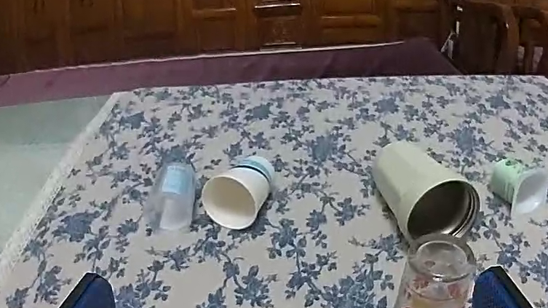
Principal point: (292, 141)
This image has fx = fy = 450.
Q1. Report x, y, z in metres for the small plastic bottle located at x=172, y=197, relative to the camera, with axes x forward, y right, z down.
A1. (0.505, -0.143, 0.057)

